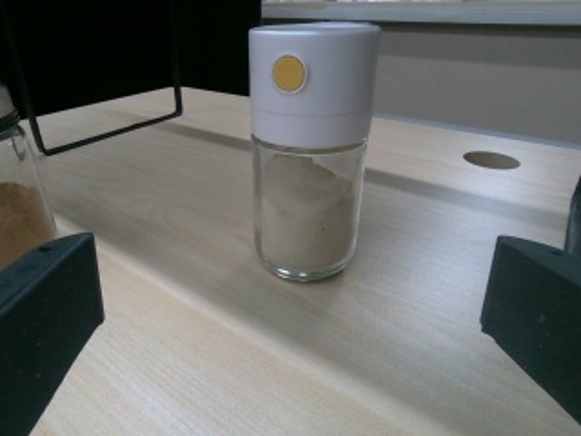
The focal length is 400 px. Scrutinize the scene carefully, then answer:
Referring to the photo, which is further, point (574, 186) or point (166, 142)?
point (166, 142)

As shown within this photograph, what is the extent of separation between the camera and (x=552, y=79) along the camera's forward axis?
1.332 metres

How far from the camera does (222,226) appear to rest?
31.2 centimetres

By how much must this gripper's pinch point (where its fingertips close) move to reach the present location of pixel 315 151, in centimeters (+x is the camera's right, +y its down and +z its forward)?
(1.4, -4.2, 9.8)

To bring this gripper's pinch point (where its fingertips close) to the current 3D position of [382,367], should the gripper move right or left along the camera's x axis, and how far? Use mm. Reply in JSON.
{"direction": "right", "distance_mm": 46}

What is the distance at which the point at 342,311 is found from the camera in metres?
0.231

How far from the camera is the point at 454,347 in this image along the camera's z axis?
8.31 inches

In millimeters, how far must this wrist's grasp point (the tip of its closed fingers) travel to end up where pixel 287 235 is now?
126

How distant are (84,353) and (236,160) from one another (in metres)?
0.280

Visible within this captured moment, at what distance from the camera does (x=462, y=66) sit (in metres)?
1.442

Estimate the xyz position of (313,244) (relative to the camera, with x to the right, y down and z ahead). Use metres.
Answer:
(0.013, 0.016, 0.240)

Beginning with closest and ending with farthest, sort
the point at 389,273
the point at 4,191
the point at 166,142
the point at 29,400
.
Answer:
1. the point at 29,400
2. the point at 4,191
3. the point at 389,273
4. the point at 166,142

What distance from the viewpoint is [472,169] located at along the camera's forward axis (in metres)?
0.426

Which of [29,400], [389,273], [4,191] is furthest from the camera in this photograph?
[389,273]

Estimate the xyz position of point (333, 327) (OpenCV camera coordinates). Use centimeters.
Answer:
(2.3, 6.0, 22.0)

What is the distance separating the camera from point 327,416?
0.172 m

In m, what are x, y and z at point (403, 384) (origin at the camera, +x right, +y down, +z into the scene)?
(0.053, 0.078, 0.190)

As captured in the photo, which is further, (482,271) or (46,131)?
(46,131)

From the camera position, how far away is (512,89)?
1.403 metres

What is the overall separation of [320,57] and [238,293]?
141 millimetres

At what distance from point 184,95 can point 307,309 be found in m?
0.579

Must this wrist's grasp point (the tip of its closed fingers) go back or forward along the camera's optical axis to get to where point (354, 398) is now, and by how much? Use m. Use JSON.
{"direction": "forward", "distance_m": 0.069}

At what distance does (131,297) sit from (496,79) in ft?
4.956

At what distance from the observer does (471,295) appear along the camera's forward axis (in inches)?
9.80

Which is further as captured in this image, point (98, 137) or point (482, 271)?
point (98, 137)

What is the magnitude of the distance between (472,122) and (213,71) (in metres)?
0.963

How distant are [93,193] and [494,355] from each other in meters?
0.338
